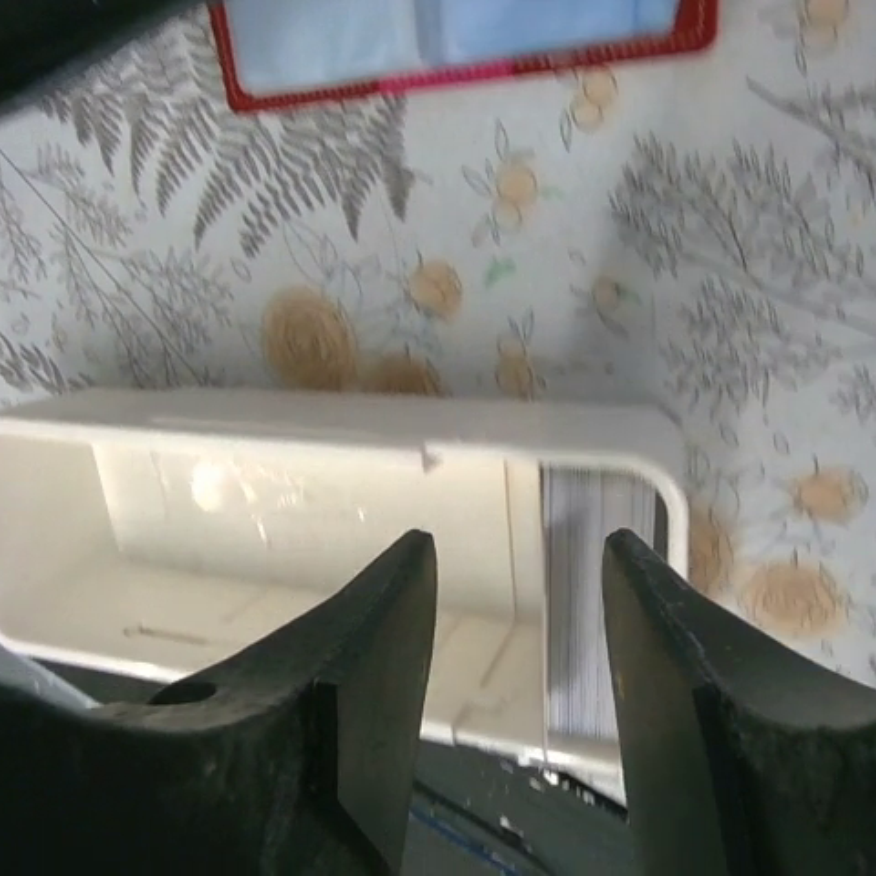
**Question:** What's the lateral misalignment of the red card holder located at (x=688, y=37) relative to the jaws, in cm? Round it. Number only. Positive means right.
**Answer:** +4

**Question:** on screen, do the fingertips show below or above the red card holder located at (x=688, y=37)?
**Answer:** below

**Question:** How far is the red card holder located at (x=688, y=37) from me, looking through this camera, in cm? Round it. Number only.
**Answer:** 21

